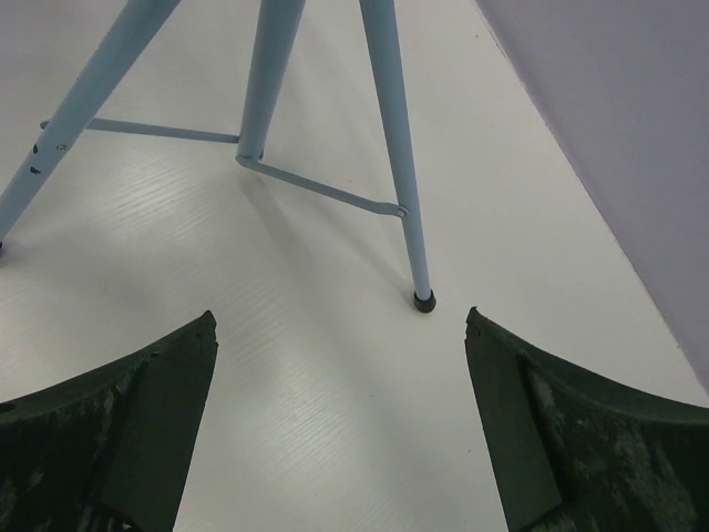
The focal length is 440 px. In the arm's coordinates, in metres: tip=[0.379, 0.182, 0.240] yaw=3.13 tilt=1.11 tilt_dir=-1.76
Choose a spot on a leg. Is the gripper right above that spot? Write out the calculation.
Leg: pixel (141, 17)
Where the gripper would land: (259, 347)
Offset right in the picture ≈ -0.074 m
Offset up in the picture ≈ 0.115 m
Picture right, in the arm's axes = (cos(yaw), sin(yaw)) = (cos(3.13), sin(3.13)) = (-1.000, 0.012)
Picture up, in the arm's axes = (-sin(yaw), cos(yaw)) = (-0.012, -1.000)
Move = offset right × picture right + offset up × picture up = -0.074 × (-1.000, 0.012) + 0.115 × (-0.012, -1.000) = (0.073, -0.116) m
Goal = tip + move = (0.379, 0.182) + (0.073, -0.116) = (0.452, 0.066) m
Distance to move = √(0.073² + (-0.116)²) = 0.137 m
Lined up (within 0.02 m)? 0.137 ≥ 0.02, so no
